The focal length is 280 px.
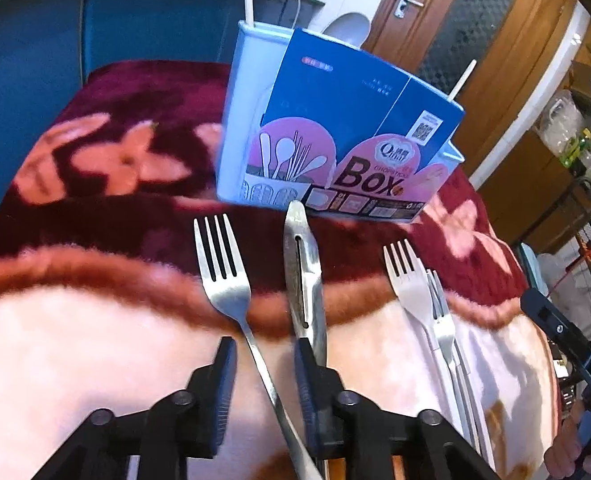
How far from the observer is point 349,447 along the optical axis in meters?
0.06

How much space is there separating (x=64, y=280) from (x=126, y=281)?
39 mm

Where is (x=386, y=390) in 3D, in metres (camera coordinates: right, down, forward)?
(0.053, 0.082, 0.133)

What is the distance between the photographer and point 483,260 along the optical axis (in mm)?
254

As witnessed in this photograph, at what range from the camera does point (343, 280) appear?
0.553 feet

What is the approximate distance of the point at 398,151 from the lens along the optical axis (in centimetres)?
16.3

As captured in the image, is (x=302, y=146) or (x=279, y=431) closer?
(x=279, y=431)

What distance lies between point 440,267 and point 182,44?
72.9cm

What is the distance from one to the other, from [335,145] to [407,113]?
0.161 feet

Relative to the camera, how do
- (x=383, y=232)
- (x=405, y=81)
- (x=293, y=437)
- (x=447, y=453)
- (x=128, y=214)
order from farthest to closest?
(x=383, y=232)
(x=128, y=214)
(x=405, y=81)
(x=293, y=437)
(x=447, y=453)

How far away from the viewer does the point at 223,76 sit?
0.33 metres

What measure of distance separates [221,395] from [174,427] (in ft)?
0.07

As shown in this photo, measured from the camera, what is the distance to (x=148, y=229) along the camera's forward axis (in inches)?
5.72

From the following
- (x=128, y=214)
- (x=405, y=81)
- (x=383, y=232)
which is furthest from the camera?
(x=383, y=232)

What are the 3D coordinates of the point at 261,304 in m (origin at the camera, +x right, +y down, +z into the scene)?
(-0.018, 0.033, 0.140)

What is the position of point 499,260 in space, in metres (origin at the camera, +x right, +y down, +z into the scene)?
(0.255, 0.015, 0.273)

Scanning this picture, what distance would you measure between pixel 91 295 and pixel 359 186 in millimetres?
177

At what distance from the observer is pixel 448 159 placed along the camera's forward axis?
0.18m

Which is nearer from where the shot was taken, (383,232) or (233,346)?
(233,346)

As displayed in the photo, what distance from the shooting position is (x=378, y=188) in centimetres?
19.0

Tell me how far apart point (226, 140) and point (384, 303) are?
141 mm

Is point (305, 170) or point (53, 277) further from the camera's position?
point (305, 170)

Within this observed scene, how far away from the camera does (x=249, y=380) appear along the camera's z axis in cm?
11.5
